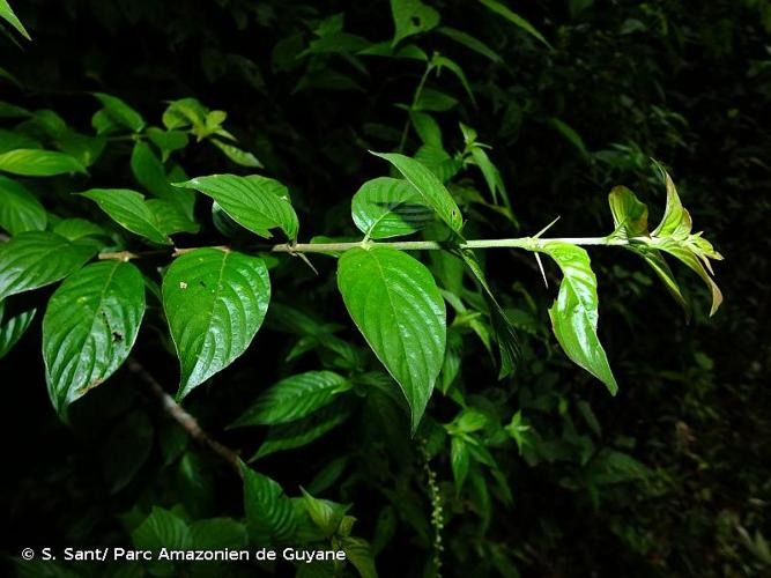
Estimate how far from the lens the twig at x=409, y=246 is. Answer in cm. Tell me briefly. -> About 32.9 centimetres.
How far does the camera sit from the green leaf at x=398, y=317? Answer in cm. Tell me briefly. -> 28.0 centimetres, roughly.
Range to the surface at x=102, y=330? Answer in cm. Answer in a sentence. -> The surface at x=102, y=330 sits about 29.8 centimetres away.
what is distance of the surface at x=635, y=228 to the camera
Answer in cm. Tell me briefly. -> Roughly 31.4 centimetres.
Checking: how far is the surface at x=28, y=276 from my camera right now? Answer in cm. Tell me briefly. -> 31.1 centimetres, roughly.
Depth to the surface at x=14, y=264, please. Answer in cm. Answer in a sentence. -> The surface at x=14, y=264 sits about 31.3 centimetres away.
